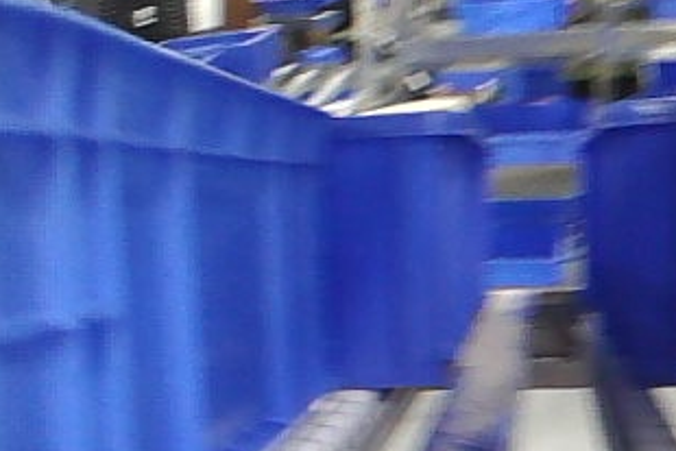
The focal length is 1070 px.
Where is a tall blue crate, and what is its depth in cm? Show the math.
Position in the image: (404, 197)
Opposite edges: (406, 114), (406, 384)
Apparent size = 384 − 114 = 270 px
Physical size ≈ 16.8 cm
Distance = focal length × physical size / apparent size = 1070 × 16.8 / 270 = 66.6 cm
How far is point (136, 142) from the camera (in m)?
0.324
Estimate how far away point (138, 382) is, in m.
0.330
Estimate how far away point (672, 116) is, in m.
0.614
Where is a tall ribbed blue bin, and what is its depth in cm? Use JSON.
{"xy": [1, 245], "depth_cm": 25.9}
